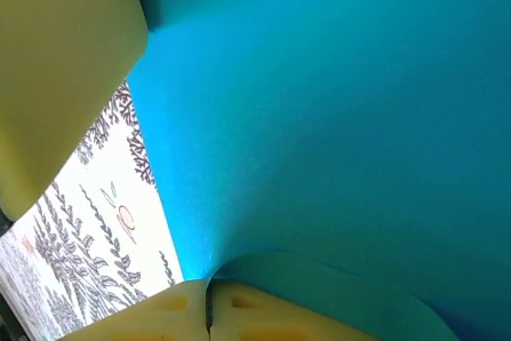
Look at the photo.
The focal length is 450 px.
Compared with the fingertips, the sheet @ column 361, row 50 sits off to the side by 1.7 cm right.
